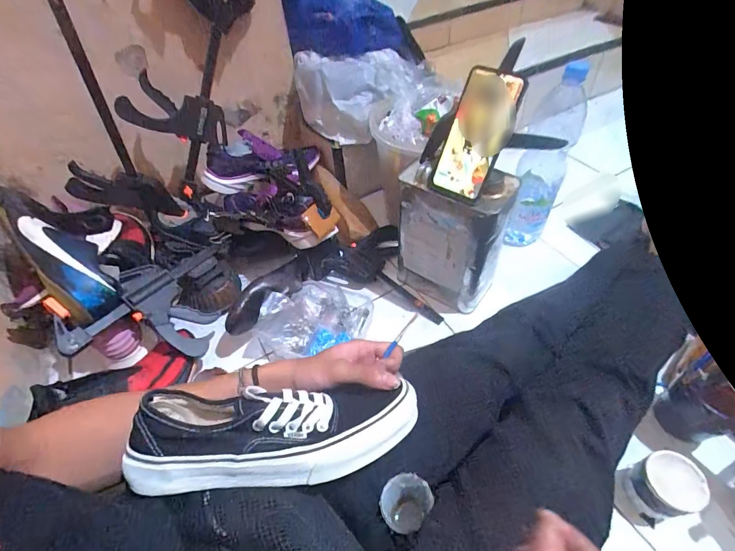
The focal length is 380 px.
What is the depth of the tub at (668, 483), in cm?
47.1
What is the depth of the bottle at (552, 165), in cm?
70.6
